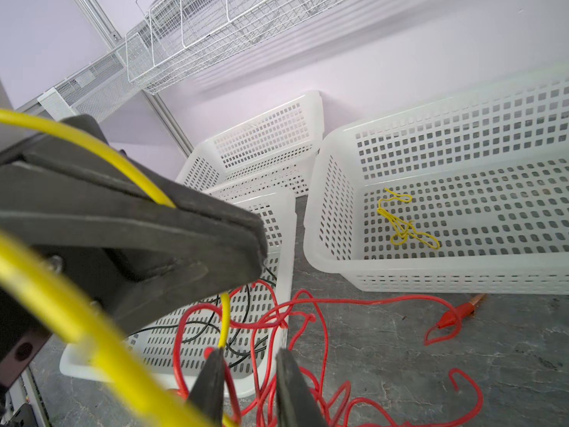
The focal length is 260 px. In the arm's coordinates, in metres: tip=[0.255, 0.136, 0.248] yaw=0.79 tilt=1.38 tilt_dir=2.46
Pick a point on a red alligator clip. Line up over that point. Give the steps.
Red alligator clip: pixel (451, 317)
Where the gripper would land: below the image
Gap right in the image ≈ 0.124 m
Gap up in the image ≈ 0.108 m
Image right, in the arm's axes = (cos(yaw), sin(yaw)) = (cos(0.79), sin(0.79)) = (0.704, 0.710)
Image up, in the arm's axes = (-sin(yaw), cos(yaw)) = (-0.710, 0.704)
Move = gap right × image right + gap up × image up = 0.124 × (0.704, 0.710) + 0.108 × (-0.710, 0.704) = (0.011, 0.164) m
Goal = tip + move = (0.255, 0.136) + (0.011, 0.164) = (0.266, 0.300) m
Distance to move = √(0.011² + 0.164²) = 0.164 m
Lined up to begin with (within 0.02 m)? 0.164 ≥ 0.02, so no
